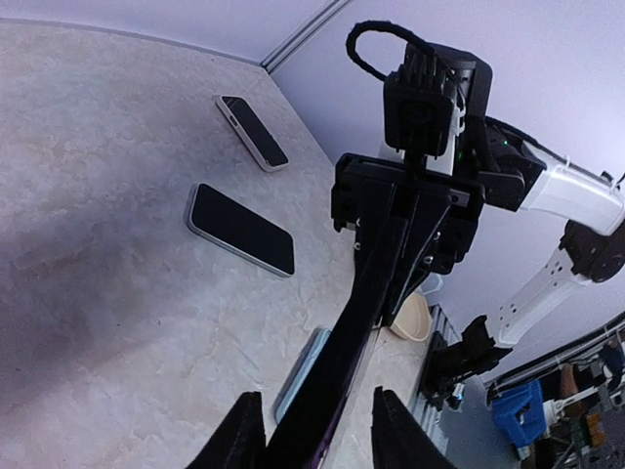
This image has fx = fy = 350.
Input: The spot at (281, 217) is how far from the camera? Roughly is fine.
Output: roughly 49 cm
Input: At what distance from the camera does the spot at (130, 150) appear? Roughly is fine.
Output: roughly 33 cm
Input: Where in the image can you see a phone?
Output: (342, 362)
